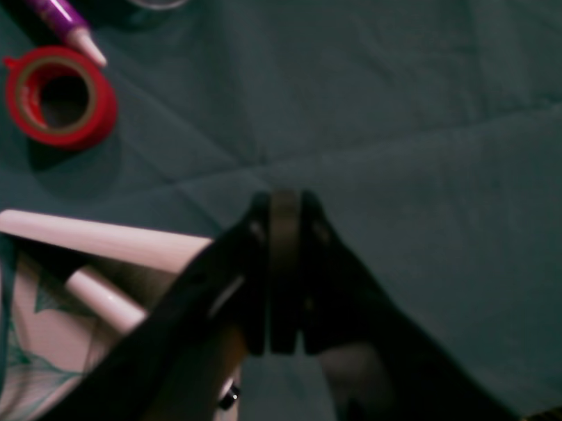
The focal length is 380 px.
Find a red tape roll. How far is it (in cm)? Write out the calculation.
Pixel: (56, 80)
Edges: (6, 99), (115, 97)
Apparent size = √((115 - 6)² + (99 - 97)²) = 109 px
True size ≈ 5.0 cm
Depth = focal length · true size / apparent size = 380 · 5.0 / 109 = 17.4 cm
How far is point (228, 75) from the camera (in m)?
0.200
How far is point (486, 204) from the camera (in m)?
0.209
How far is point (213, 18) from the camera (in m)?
0.198
